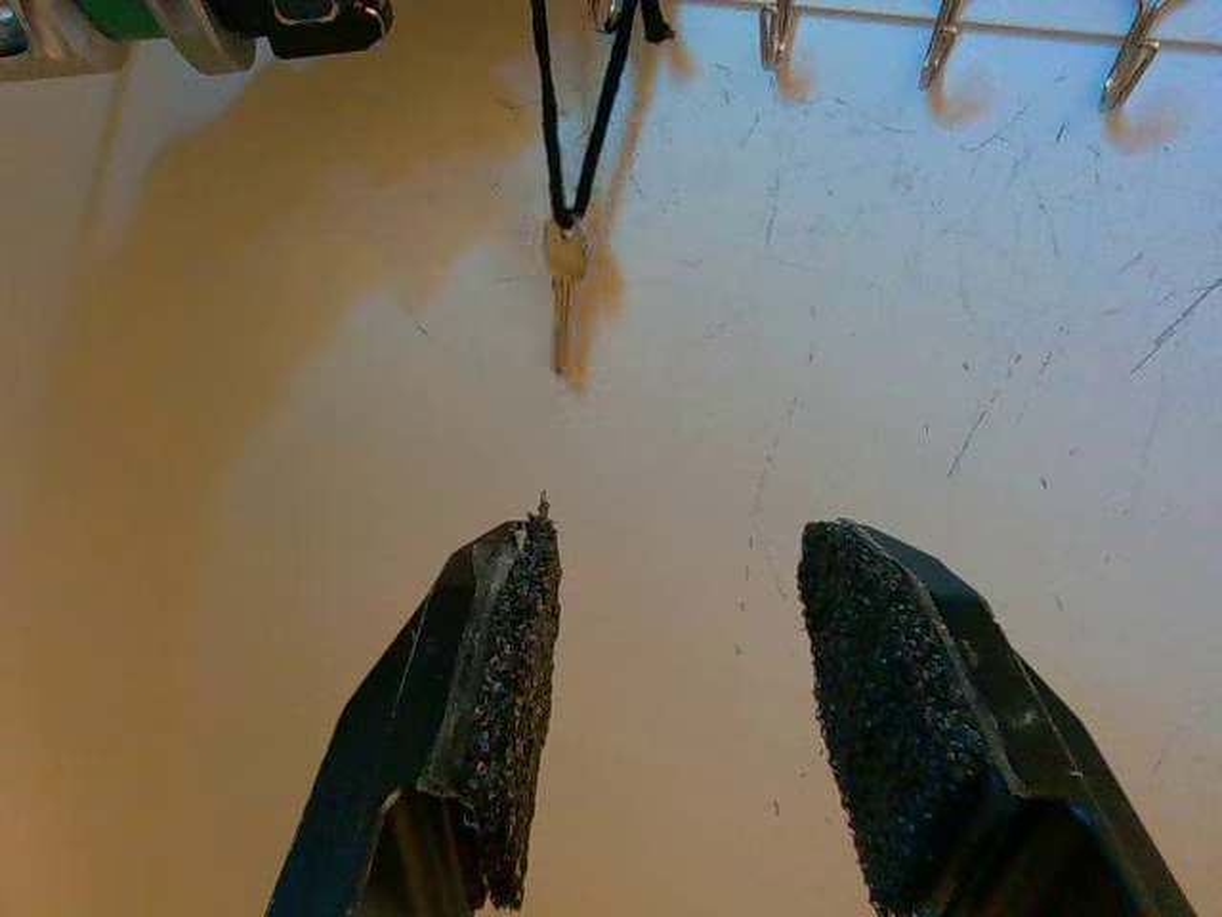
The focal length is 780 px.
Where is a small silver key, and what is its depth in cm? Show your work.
Location: (566, 243)
Edges: (566, 230), (566, 373)
Span in pixels = 373 - 230 = 143 px
Actual span: about 4.6 cm
Depth = focal length * actual span / span in pixels = 780 * 4.6 / 143 = 25.1 cm
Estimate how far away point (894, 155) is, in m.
0.201
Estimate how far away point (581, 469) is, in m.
0.266
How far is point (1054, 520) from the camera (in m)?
0.214
